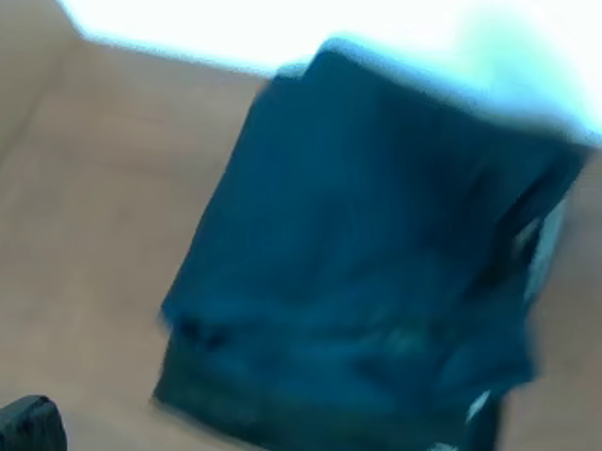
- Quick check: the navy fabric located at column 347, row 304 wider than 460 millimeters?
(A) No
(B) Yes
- (A) No
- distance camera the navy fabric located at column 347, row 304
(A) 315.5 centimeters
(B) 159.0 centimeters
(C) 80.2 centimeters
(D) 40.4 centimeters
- (D) 40.4 centimeters
